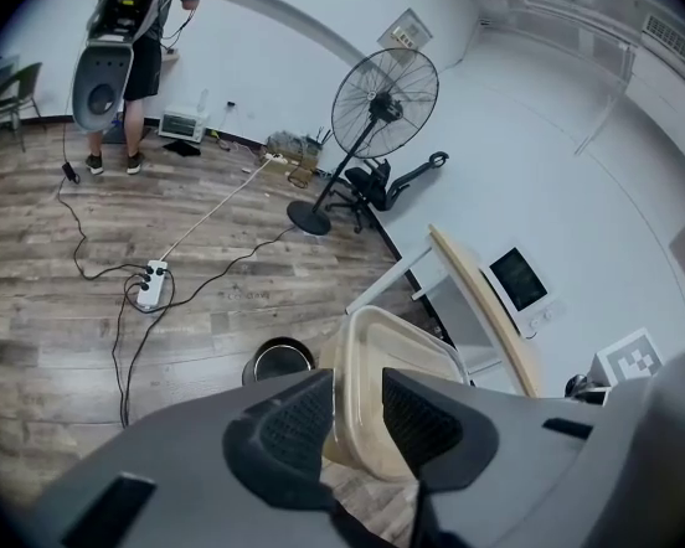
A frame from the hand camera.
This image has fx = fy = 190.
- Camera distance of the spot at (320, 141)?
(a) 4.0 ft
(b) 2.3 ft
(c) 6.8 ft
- (c) 6.8 ft
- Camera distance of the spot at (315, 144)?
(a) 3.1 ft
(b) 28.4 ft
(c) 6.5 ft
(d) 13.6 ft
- (c) 6.5 ft
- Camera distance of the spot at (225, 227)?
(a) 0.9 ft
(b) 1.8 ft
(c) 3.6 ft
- (c) 3.6 ft
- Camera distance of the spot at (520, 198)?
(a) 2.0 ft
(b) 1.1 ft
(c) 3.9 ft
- (c) 3.9 ft
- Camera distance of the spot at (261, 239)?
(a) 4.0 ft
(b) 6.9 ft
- (a) 4.0 ft
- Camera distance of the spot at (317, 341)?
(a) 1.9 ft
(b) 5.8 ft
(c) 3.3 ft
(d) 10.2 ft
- (c) 3.3 ft
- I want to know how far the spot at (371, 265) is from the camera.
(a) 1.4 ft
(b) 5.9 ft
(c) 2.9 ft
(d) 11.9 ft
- (b) 5.9 ft
